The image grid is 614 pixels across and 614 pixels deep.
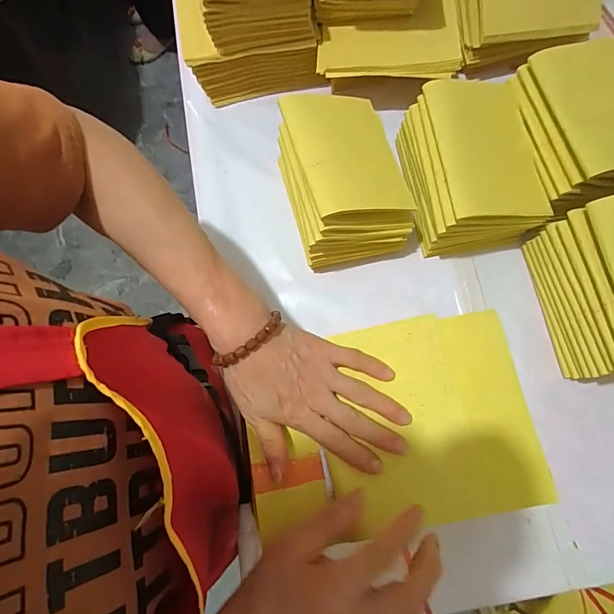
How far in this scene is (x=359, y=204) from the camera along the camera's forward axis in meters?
0.376

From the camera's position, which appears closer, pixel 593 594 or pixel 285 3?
pixel 285 3

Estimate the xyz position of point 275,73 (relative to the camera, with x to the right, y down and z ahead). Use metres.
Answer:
(-0.042, -0.306, 0.514)

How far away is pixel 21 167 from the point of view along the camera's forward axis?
0.218 metres

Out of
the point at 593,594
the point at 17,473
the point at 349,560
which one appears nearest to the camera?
the point at 17,473

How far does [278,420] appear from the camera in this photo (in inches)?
11.84

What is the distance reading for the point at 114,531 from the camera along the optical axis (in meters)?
0.181

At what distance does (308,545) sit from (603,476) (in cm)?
35.8

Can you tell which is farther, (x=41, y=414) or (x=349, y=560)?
(x=349, y=560)

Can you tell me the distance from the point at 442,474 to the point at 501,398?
0.252 ft

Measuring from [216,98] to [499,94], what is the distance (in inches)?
14.03

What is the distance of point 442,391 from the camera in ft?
1.044

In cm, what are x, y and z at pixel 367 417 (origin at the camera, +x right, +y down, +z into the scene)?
(4.7, 8.6, 30.6)

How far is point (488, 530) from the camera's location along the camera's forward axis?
412 millimetres

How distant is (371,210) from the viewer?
1.265ft

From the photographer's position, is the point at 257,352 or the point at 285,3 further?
the point at 285,3

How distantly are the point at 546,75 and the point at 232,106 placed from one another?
38.6cm

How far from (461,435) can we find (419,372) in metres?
0.057

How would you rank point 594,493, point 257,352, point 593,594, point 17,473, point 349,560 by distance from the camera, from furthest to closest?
1. point 593,594
2. point 594,493
3. point 257,352
4. point 349,560
5. point 17,473

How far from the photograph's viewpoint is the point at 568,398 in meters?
0.434

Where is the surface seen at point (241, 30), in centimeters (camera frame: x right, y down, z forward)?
(-7.5, -31.7, 44.9)

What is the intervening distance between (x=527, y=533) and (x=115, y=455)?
419mm

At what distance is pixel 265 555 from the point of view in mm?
257
